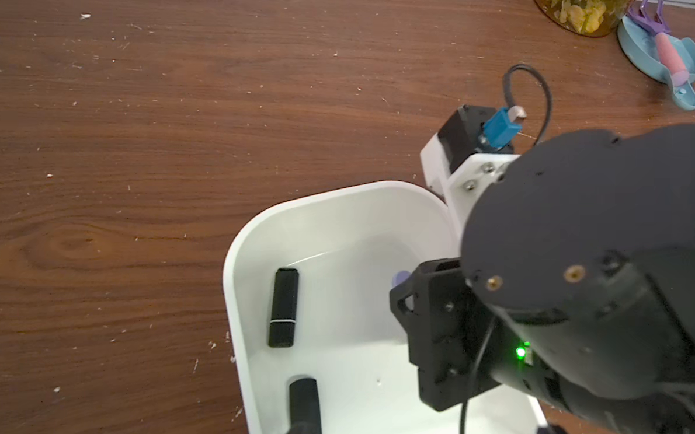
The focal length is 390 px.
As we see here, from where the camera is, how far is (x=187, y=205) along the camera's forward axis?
14.10 inches

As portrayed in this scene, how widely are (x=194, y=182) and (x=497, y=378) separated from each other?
288mm

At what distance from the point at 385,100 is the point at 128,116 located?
0.773 feet

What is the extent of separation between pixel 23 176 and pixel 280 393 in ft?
0.838

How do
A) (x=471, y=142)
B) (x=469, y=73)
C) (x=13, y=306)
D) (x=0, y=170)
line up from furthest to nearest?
(x=469, y=73) → (x=0, y=170) → (x=13, y=306) → (x=471, y=142)

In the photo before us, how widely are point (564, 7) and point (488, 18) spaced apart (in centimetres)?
11.6

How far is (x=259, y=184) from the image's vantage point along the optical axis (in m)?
0.370

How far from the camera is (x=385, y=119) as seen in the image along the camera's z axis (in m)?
0.414

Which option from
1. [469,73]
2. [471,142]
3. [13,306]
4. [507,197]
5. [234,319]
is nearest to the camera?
[507,197]

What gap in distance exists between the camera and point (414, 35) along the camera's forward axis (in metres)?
0.478

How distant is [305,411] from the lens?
0.285 meters

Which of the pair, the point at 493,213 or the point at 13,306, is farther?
the point at 13,306

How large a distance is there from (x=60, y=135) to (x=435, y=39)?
0.386 meters

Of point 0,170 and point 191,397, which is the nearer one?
point 191,397

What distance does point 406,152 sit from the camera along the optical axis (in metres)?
0.397

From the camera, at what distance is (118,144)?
379 millimetres

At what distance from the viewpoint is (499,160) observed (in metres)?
0.196

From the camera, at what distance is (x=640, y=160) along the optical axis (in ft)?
0.286

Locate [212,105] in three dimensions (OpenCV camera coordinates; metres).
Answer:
(-0.123, -0.100, 0.405)

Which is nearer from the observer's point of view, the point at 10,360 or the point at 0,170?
the point at 10,360

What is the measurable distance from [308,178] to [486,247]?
27.8 cm

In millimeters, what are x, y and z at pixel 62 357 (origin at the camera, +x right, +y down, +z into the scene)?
(-180, 85, 306)

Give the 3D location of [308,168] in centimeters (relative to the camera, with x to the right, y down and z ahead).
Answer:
(-3.3, -4.3, 38.1)
